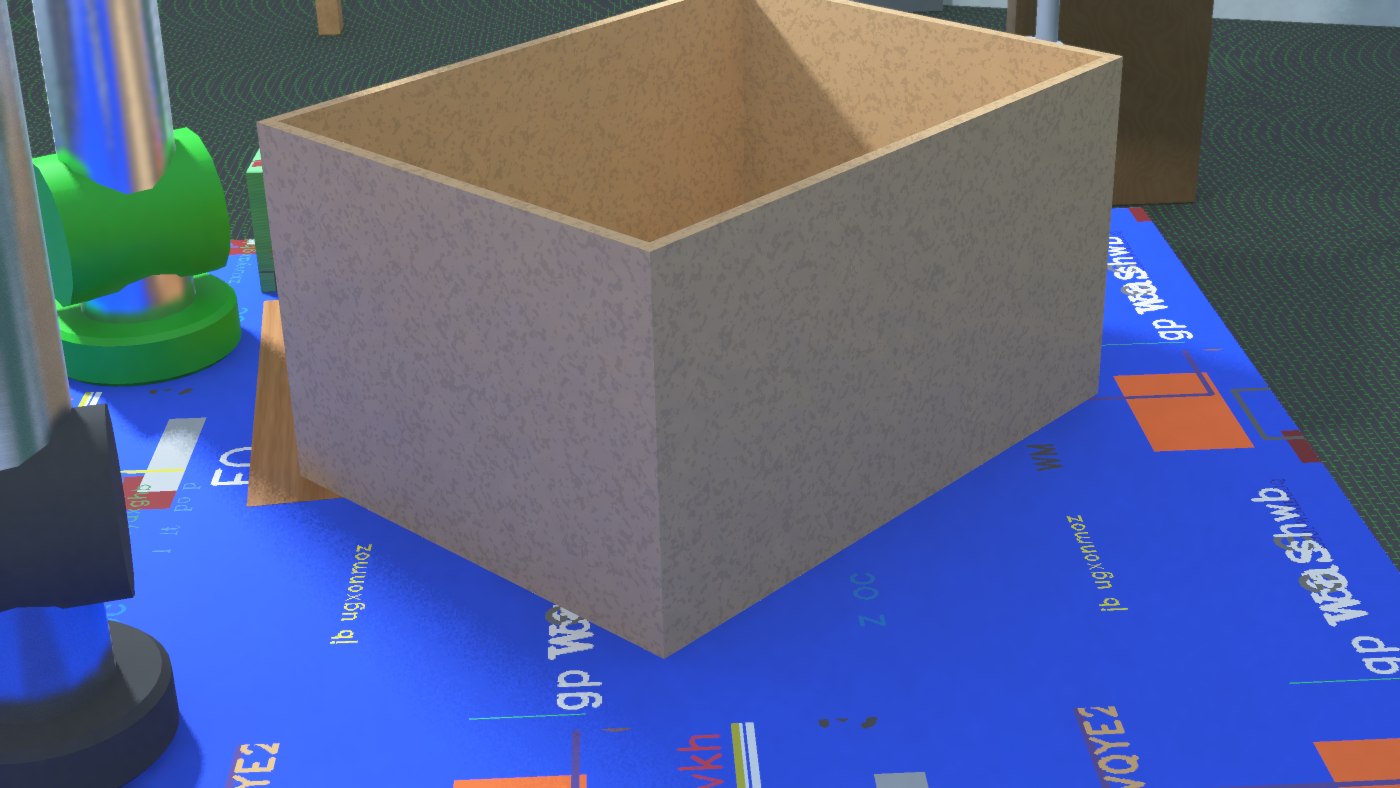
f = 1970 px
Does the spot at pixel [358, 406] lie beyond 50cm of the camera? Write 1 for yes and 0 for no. 1
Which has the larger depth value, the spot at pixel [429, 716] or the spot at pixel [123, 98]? The spot at pixel [123, 98]
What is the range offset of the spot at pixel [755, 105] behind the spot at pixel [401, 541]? About 25.8cm
